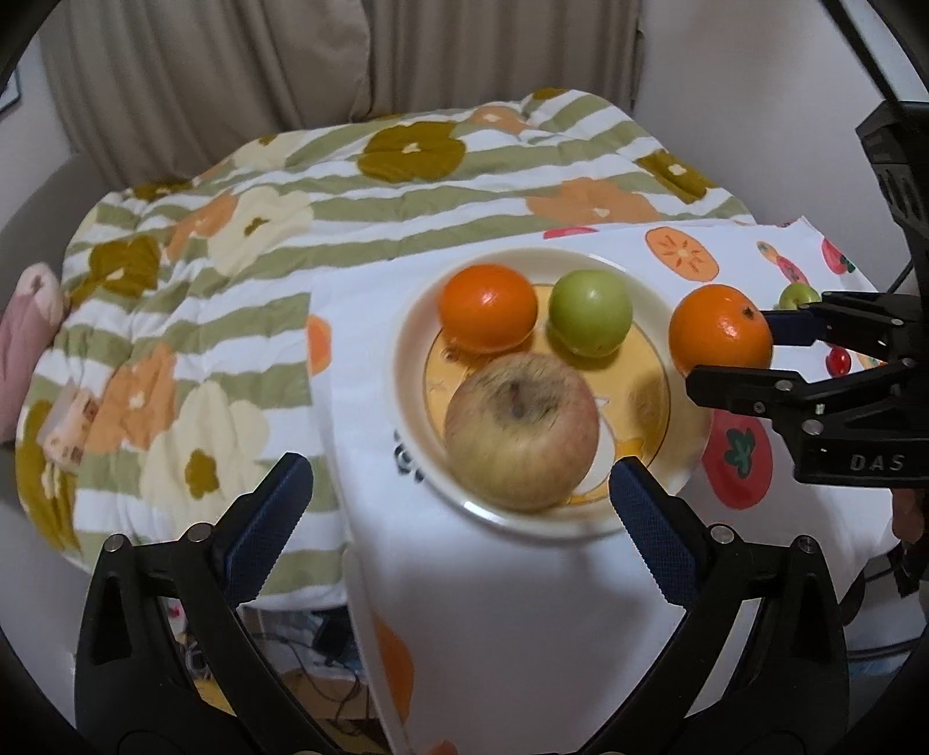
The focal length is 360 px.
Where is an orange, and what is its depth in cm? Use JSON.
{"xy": [488, 305], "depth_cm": 19.5}
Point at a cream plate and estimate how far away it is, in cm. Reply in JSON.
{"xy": [650, 420], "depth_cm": 19.9}
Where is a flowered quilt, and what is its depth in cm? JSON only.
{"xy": [195, 337], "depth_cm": 50.8}
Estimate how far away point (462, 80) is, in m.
0.96
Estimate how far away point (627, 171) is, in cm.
68.6
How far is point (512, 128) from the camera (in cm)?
86.3
